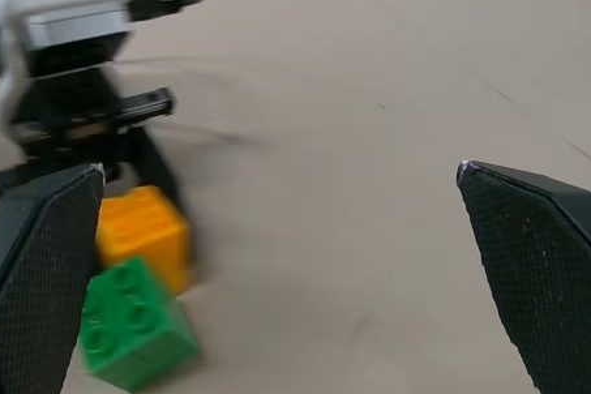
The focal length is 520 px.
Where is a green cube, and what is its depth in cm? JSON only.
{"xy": [136, 333], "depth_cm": 17.7}
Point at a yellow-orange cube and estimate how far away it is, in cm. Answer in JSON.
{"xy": [141, 225], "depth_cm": 21.3}
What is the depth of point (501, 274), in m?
0.086
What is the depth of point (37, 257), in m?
0.070
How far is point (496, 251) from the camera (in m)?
0.088
